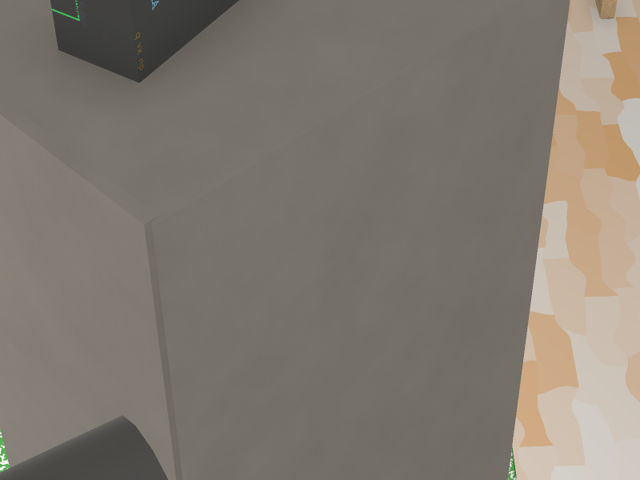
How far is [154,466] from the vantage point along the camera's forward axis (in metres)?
0.583

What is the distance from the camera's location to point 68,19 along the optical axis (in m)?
0.794

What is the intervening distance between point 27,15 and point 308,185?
201 mm

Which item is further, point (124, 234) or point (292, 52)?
point (292, 52)

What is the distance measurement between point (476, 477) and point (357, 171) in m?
0.433

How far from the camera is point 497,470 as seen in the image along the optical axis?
1.191 m

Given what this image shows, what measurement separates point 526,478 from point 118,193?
65.42 inches

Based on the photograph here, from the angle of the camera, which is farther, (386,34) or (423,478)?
(423,478)

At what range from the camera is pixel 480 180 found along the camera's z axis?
922 mm

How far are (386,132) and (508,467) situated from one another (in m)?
0.478

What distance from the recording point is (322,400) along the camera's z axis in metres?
0.920

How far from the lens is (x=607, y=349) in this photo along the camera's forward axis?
2.480m

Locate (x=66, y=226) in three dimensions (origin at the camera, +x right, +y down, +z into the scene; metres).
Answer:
(-0.137, -0.008, 0.782)

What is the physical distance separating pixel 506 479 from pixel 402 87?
20.19 inches

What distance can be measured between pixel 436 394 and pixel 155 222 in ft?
1.255

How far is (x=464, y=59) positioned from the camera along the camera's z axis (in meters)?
0.836

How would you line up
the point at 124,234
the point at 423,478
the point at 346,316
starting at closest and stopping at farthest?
the point at 124,234
the point at 346,316
the point at 423,478

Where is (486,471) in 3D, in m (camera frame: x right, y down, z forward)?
(0.135, 0.189, 1.175)

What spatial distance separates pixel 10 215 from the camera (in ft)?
2.744

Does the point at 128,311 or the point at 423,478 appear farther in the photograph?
the point at 423,478

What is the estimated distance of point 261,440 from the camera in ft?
2.920

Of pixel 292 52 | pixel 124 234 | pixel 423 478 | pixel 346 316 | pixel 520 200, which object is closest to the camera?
pixel 124 234

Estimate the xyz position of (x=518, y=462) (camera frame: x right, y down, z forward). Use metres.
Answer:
(0.316, 0.356, 2.304)
